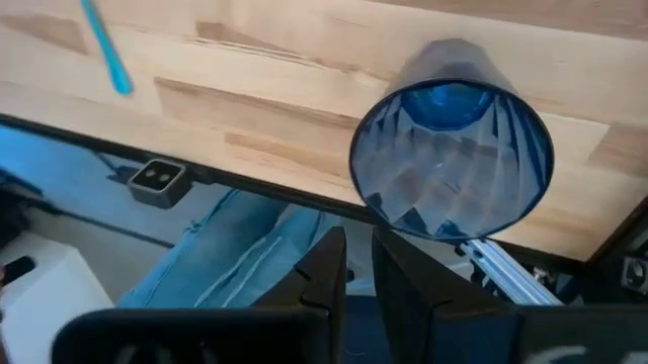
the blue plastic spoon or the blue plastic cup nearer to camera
The blue plastic cup, I think.

